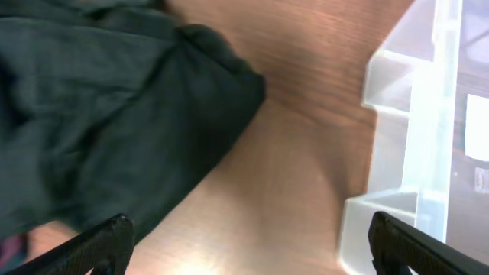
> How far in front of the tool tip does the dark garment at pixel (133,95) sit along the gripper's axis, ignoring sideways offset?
12.6 centimetres
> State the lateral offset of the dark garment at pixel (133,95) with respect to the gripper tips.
9.2 centimetres left
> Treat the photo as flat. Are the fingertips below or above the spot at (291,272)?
above
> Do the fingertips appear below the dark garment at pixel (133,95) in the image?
yes
